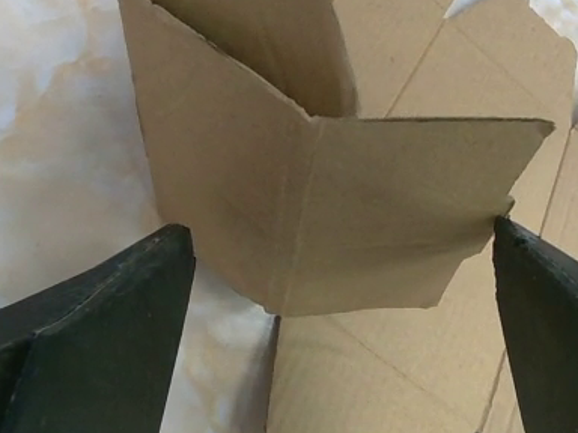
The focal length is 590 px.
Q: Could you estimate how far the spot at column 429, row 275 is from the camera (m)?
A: That's 0.156 m.
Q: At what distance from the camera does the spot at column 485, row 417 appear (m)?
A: Its depth is about 0.219 m.
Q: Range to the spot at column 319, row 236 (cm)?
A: 13.6 cm from the camera.
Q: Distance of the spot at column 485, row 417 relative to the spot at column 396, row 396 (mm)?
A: That's roughly 39 mm.
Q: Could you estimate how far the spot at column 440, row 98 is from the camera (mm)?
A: Around 267 mm.
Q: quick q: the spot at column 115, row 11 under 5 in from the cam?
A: no
